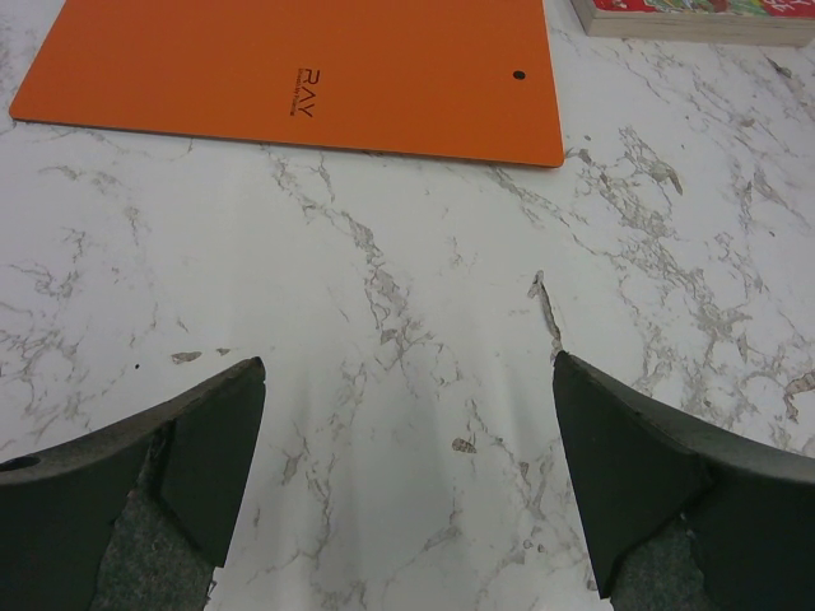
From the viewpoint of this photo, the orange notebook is 316 millimetres away.
